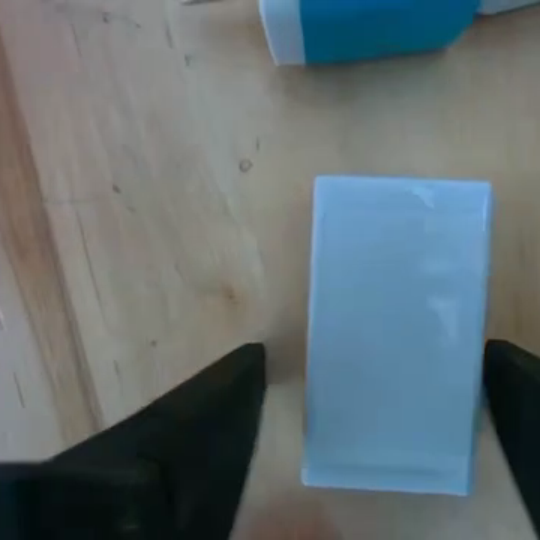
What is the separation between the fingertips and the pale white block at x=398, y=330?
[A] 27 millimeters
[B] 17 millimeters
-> A
